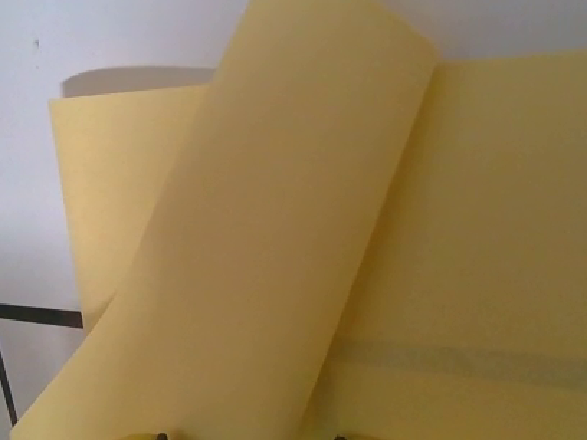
Operator: In this picture, how far from the camera is the surface at (190, 39)?
Robot: 0.089 metres
Operator: What depth does the camera see the surface at (118, 29) at?
Robot: 0.097 metres
Operator: Does the surface at (232, 318) sit beyond the 0.2 metres mark from the camera? True or false?
Robot: False
Operator: What's the camera depth reading for the surface at (262, 427)?
Robot: 0.093 metres
Operator: Assess if the surface at (492, 338) is at a larger distance from the camera than the surface at (17, 13). True or false?
Robot: False
